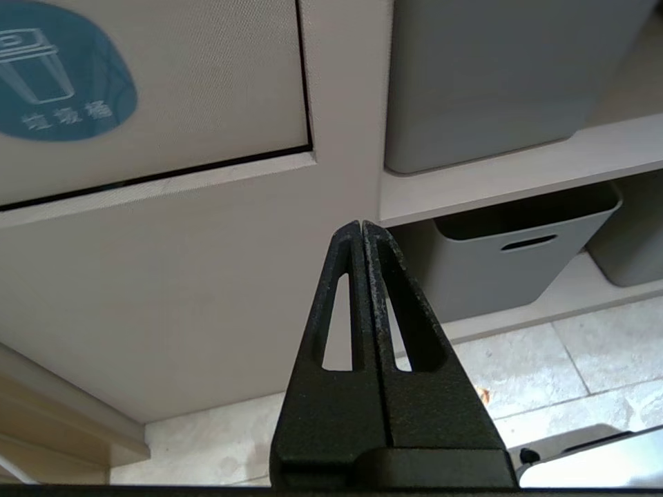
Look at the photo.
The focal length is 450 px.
Let me check the distance from pixel <139, 384> to the floor tiles seen at <604, 373>. (Unit: cm) Leave out the unit.
76.2
Let me check the distance from pixel <257, 383> to pixel <105, 150>. (Unit: cm) Leave out the unit.
49.5
Let me check the distance from pixel <85, 373> to pixel <85, 432>. (Unit: cm) Leave out the unit.
9.3
Let me check the distance from pixel <195, 201> to pixel <543, 177>. (Unit: cm) Leave out the unit.
36.1
Tell me how far into the scene pixel <139, 384> sits, measured from the camera. (Unit: cm) Leave out the unit.
60.6
What distance is the floor tiles seen at <604, 373> from the camera at? (Unit: cm) Leave out the unit.
78.5
Please tell me the depth of pixel <543, 177> as seen from the camera. (Unit: cm) Leave out the unit.
48.3
